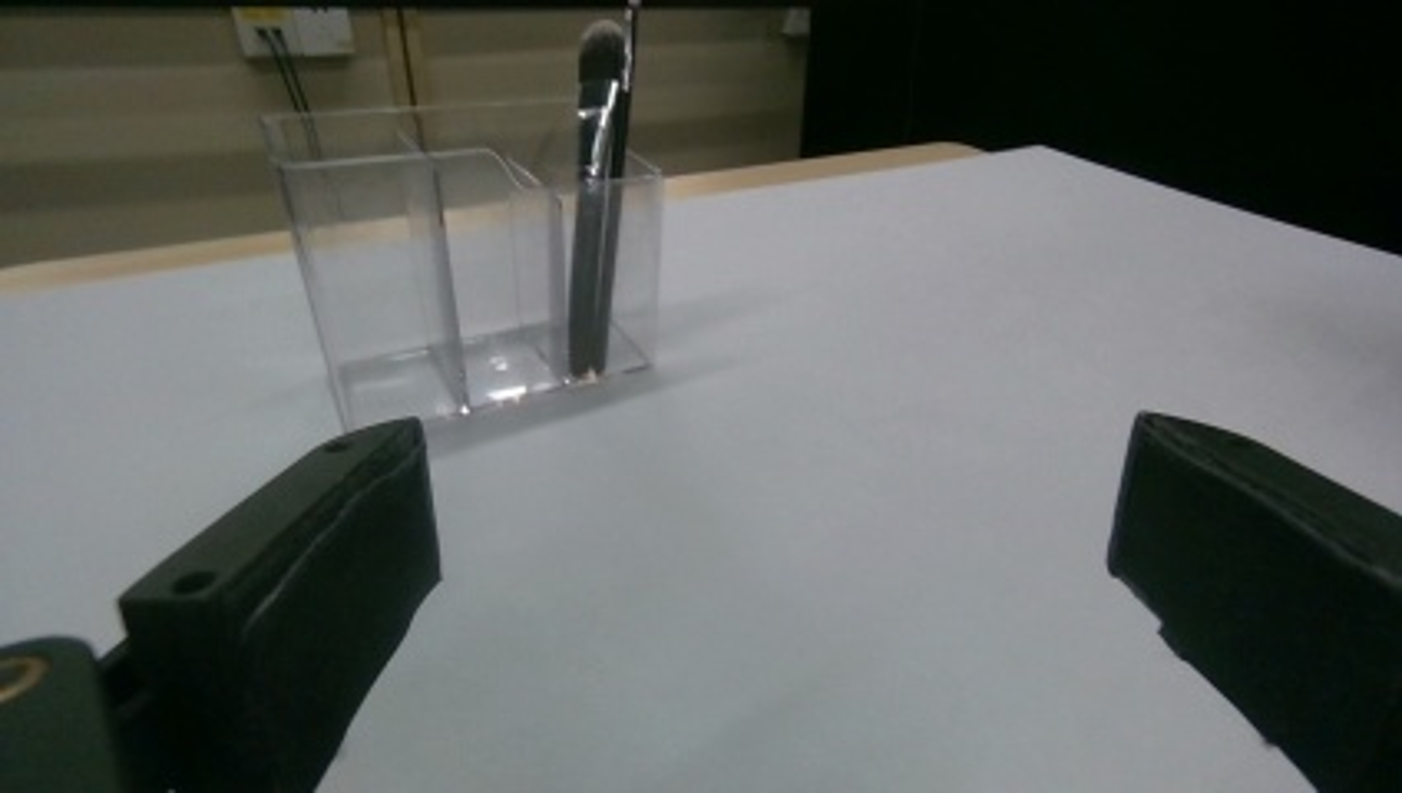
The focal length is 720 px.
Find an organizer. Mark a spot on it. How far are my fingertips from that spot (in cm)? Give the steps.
Where the fingertips would meet: pixel (767, 437), depth ≈ 11.2 cm
Organizer: pixel (431, 189), depth ≈ 22.3 cm
Ahead = object depth - fingertip depth = 22.3 - 11.2 = 11.1 cm
Right of the fingertips ≈ -9.4 cm
Down from the fingertips ≈ -7.1 cm
Total distance = sqrt(ahead^2 + right^2 + down^2) = sqrt(11.1^2 + (-9.4)^2 + (-7.1)^2) = 16.2 cm
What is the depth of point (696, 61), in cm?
166.9
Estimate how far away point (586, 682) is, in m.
0.18
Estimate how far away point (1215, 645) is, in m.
0.08
